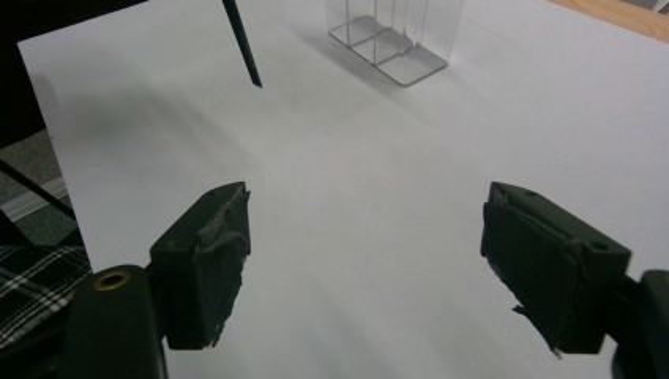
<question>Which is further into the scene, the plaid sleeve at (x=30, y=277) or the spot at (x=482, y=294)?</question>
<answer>plaid sleeve at (x=30, y=277)</answer>
